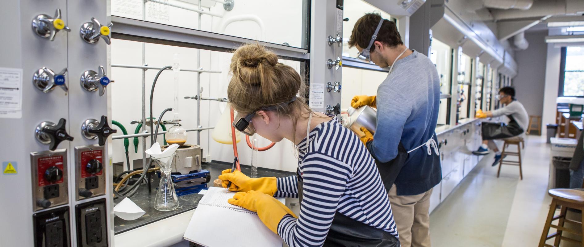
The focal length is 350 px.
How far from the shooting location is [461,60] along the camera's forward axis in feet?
15.1

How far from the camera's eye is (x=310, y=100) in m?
1.72

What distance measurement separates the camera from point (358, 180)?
97cm

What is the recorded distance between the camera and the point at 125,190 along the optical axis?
4.97 ft

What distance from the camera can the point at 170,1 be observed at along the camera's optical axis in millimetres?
1304

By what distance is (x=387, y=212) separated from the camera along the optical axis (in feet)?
3.51

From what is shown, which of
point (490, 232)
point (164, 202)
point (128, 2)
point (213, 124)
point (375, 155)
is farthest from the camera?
point (490, 232)

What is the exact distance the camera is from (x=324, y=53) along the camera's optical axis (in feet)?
5.64

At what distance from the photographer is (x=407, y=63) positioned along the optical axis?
161cm

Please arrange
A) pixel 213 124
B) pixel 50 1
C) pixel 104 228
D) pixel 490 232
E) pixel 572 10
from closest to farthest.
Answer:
pixel 50 1 < pixel 104 228 < pixel 213 124 < pixel 490 232 < pixel 572 10

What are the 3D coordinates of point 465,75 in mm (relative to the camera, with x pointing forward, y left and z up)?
(5297, -2619, 725)

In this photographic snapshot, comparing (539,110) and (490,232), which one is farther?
(539,110)

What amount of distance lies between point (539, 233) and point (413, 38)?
2.09 m

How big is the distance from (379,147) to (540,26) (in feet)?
35.2

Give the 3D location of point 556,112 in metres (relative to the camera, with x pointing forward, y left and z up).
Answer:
(10.19, -7.68, 0.31)

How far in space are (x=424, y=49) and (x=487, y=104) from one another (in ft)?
16.9

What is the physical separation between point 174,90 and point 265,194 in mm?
803

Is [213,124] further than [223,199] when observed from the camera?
Yes

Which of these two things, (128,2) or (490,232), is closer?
(128,2)

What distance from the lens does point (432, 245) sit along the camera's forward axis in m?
2.86

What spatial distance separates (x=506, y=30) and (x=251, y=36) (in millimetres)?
6792

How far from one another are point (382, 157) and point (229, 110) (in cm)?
77

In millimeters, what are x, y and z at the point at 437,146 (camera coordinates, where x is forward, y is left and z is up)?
(1801, -746, -118)
